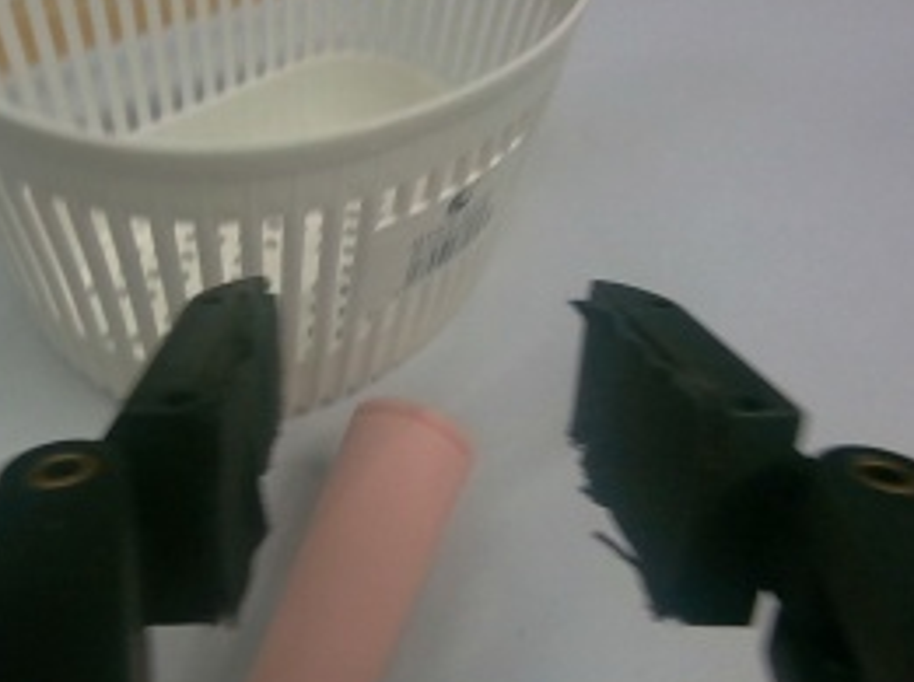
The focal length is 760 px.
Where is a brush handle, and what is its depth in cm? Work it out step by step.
Pixel: (390, 494)
Edges: (300, 558), (411, 602)
Apparent size = √((411 − 300)² + (602 − 558)²) = 119 px
Actual size ≈ 2.4 cm
Depth = focal length × actual size ÷ apparent size = 760 × 2.4 ÷ 119 = 15.3 cm
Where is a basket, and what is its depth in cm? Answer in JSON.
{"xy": [236, 78], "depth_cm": 25.1}
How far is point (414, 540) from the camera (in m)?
0.160
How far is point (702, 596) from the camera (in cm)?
8.0
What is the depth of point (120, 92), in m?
0.221
